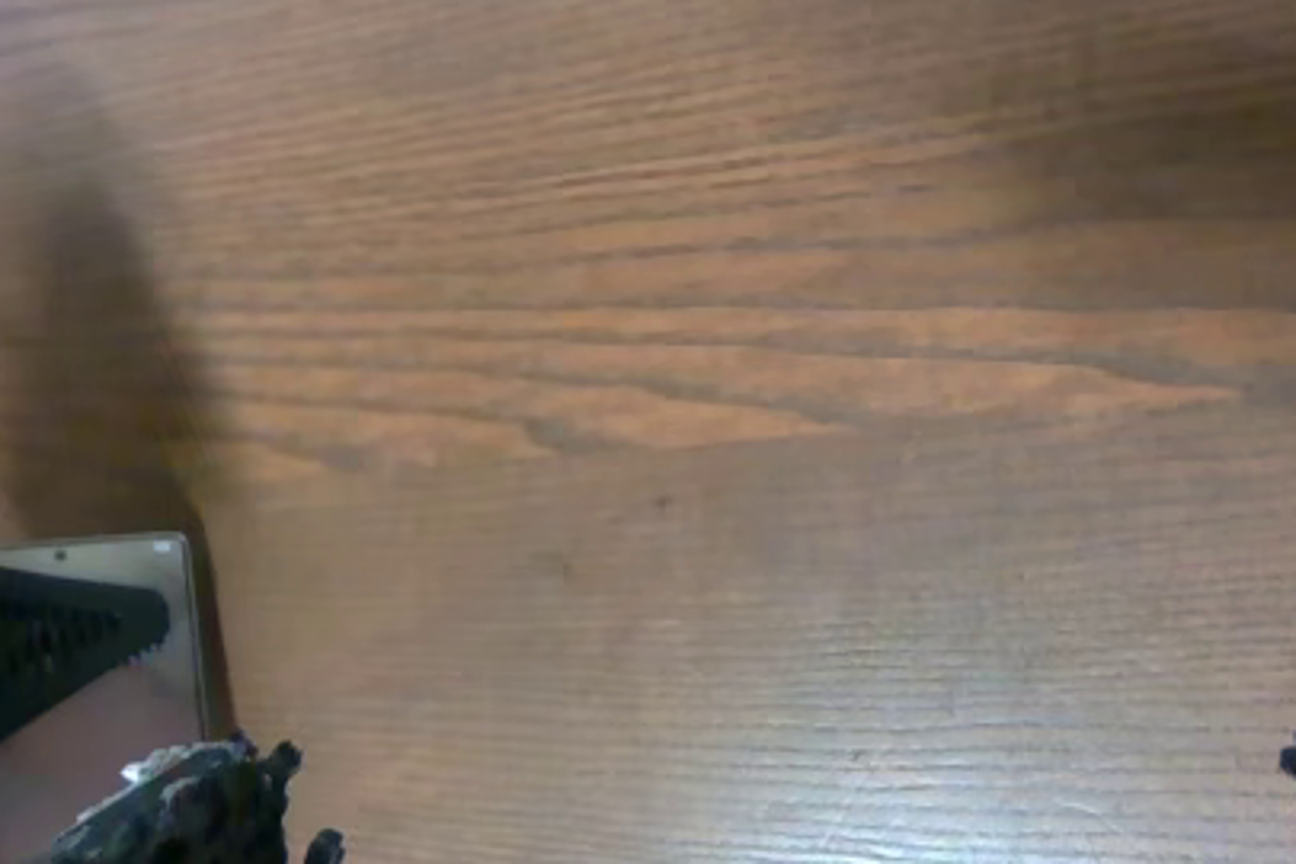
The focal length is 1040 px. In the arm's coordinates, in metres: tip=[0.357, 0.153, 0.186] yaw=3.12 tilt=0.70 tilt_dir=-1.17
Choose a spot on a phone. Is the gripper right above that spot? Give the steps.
Phone: at (17, 795)
Spot straight below the gripper: (1003, 696)
Error right in the image ~ -0.338 m
Error up in the image ~ -0.041 m
Image right, in the arm's axes = (cos(yaw), sin(yaw)) = (cos(3.12), sin(3.12)) = (-1.000, 0.022)
Image up, in the arm's axes = (-sin(yaw), cos(yaw)) = (-0.022, -1.000)
Move = error right * image right + error up * image up = -0.338 * (-1.000, 0.022) + (-0.041) * (-0.022, -1.000) = (0.339, 0.034) m
New position = tip + move = (0.357, 0.153) + (0.339, 0.034) = (0.696, 0.187) m
Distance to move = sqrt(0.339**2 + 0.034**2) = 0.341 m
Lined up (within 0.02 m)? 0.341 >= 0.02, so no
